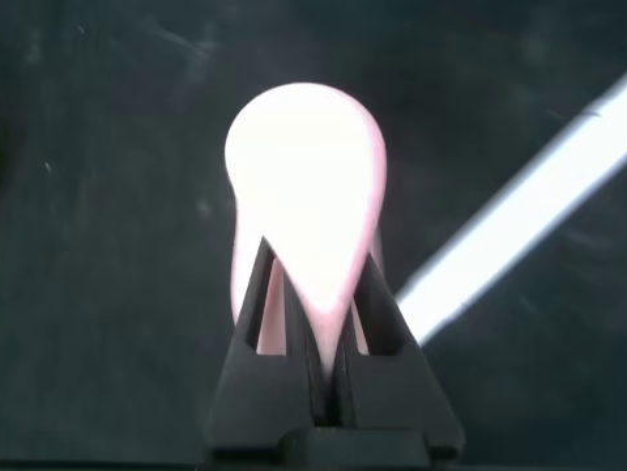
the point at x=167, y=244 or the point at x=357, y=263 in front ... The point at x=357, y=263
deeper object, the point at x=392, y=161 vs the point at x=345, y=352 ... The point at x=392, y=161
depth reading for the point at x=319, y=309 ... 9 cm
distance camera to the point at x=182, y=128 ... 16 cm
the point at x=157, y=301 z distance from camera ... 17 cm
